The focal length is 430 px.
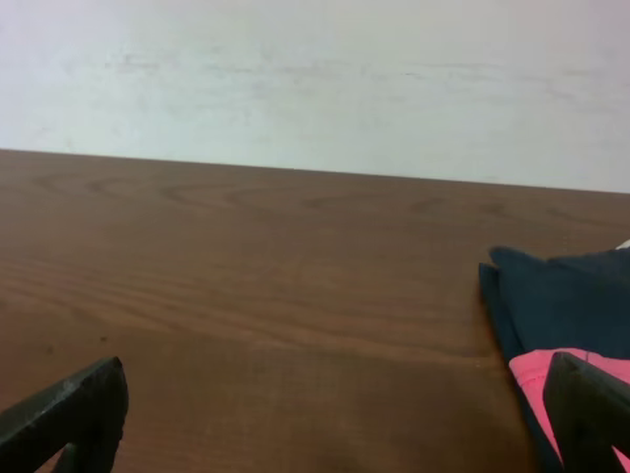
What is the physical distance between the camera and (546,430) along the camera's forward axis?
0.228 m

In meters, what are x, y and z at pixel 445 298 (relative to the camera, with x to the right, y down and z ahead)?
(0.116, 0.055, 0.373)

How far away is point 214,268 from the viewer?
0.420 metres

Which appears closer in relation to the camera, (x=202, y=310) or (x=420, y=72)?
(x=202, y=310)

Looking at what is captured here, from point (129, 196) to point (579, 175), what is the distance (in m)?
0.594

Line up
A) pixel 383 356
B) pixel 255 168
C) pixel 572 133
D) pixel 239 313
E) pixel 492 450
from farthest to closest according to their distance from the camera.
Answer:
pixel 255 168 → pixel 572 133 → pixel 239 313 → pixel 383 356 → pixel 492 450

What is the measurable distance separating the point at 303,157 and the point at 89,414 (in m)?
0.557

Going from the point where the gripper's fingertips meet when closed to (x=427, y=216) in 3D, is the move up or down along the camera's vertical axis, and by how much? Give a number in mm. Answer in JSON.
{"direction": "up", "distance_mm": 59}

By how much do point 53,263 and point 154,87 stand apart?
30.3cm

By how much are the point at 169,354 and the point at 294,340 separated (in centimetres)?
9.5

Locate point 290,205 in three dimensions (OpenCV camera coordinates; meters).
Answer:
(-0.029, -0.038, 0.530)

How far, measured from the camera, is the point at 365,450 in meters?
0.256

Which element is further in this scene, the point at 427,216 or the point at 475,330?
the point at 427,216

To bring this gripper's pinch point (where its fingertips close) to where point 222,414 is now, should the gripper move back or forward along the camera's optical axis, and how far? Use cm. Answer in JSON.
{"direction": "forward", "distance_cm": 18.5}

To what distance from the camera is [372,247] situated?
44.7 cm

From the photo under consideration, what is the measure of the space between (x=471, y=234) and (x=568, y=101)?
219 mm

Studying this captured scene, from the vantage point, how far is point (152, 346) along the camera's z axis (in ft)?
1.095

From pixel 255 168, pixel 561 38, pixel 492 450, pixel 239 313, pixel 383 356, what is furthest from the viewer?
pixel 255 168

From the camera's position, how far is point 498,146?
21.79 inches

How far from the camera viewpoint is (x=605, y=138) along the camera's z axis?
520 millimetres

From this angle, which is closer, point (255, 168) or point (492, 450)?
point (492, 450)

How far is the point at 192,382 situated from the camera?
0.994ft

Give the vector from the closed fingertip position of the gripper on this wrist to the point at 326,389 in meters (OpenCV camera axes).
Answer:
(0.004, 0.071, 0.200)

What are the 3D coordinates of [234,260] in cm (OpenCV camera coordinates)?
(-8.0, 2.4, 43.0)

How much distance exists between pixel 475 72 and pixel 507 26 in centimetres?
5.9

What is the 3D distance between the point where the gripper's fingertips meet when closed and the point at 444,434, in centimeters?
20.6

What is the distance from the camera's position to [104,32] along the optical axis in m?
0.592
